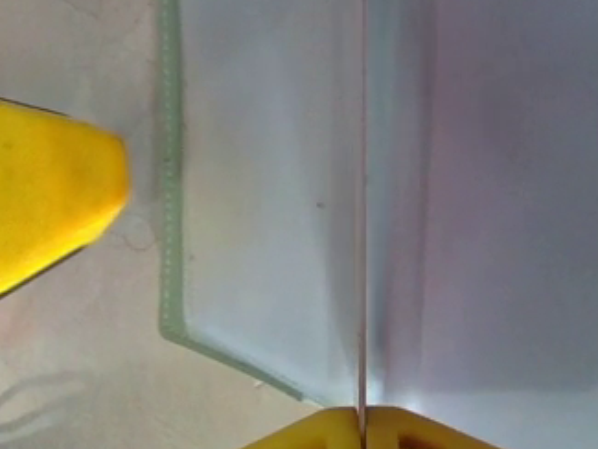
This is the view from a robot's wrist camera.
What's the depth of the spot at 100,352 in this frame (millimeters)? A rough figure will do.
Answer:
about 253 mm
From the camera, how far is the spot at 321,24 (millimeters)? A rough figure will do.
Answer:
about 144 mm
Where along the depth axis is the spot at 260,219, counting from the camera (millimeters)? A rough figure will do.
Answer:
about 168 mm
